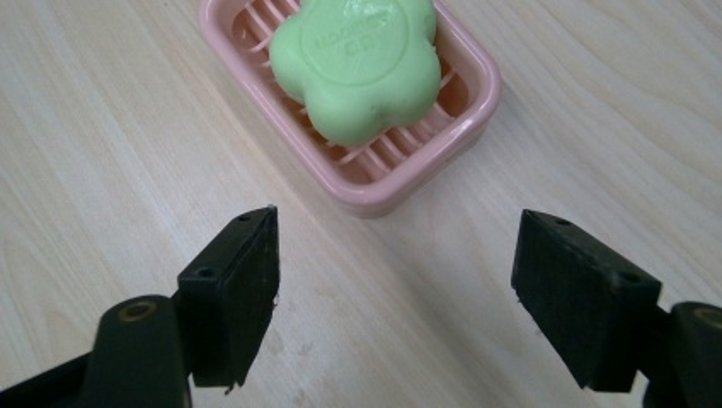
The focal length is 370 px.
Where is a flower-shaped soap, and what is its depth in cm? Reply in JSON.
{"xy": [355, 60], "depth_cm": 12.9}
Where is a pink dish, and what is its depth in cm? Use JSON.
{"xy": [349, 172], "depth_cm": 15.7}
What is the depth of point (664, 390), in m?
0.061
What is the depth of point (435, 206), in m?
0.173
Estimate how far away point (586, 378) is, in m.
0.071
